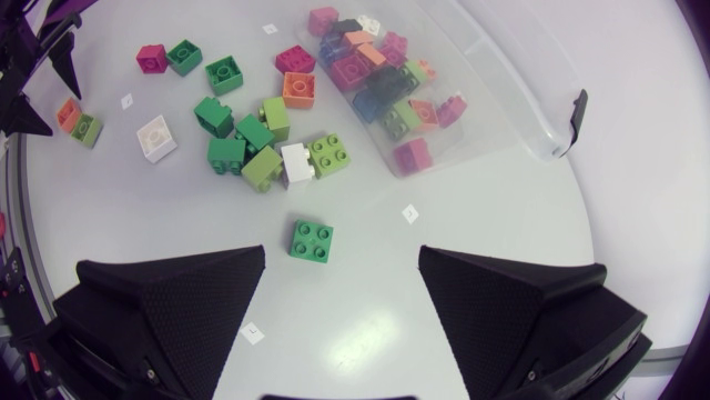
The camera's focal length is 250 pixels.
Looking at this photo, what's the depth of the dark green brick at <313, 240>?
About 8.1 inches from the camera.

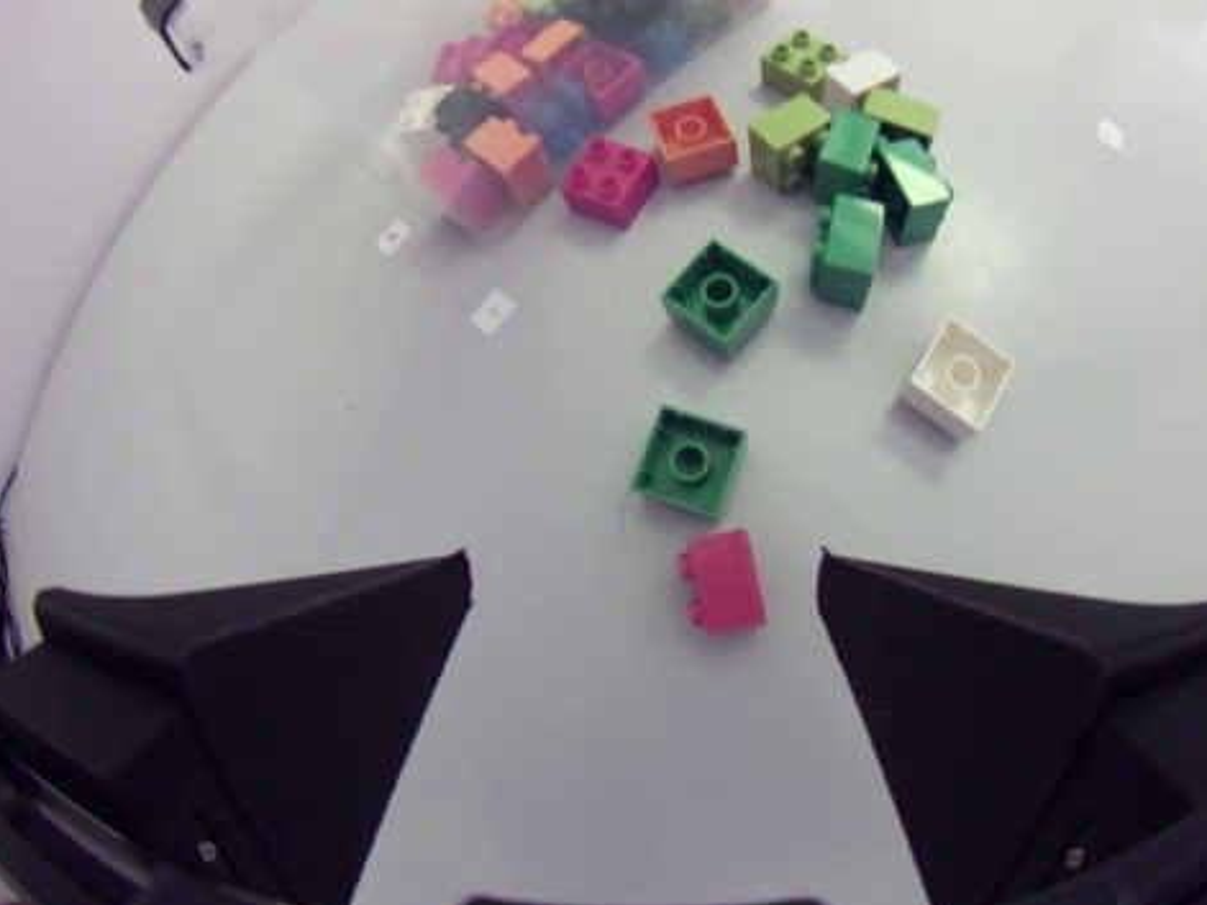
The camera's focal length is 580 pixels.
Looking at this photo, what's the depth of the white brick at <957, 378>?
About 7.3 inches from the camera.

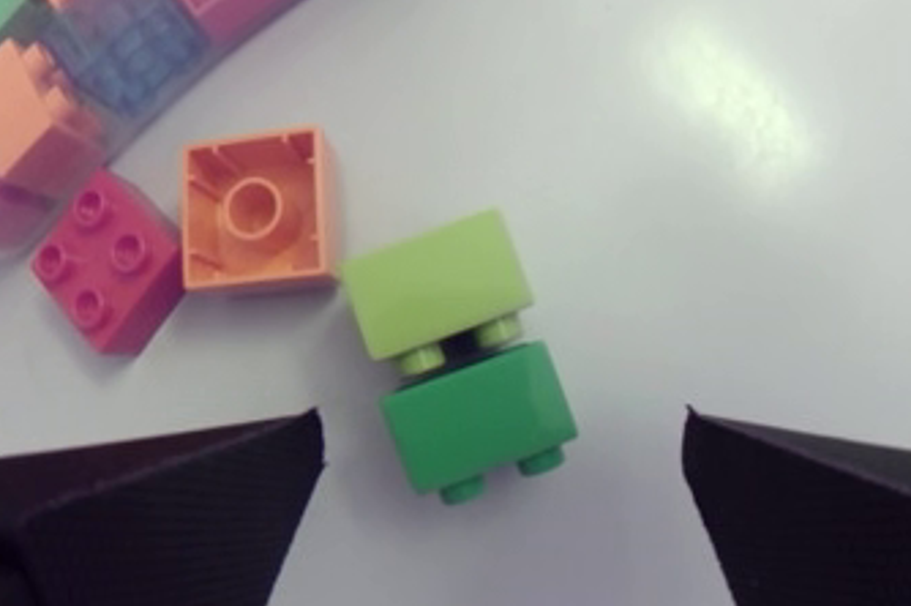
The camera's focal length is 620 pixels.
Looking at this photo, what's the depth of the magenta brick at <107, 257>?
About 4.7 inches from the camera.

